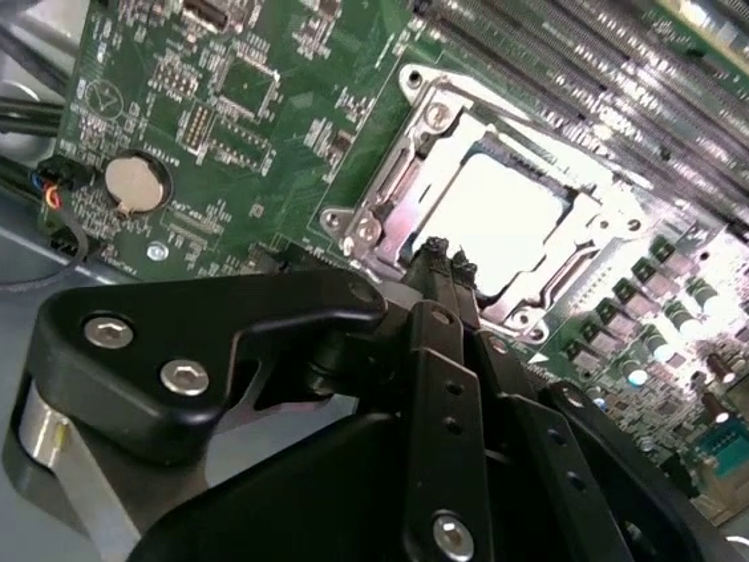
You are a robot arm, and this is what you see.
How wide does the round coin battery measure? I'd say 2.3 cm.
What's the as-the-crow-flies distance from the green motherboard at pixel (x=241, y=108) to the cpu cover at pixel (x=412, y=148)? Around 5.8 cm, point to point.
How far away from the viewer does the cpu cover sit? It's about 17.3 cm away.
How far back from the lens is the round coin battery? Its depth is about 18.2 cm.
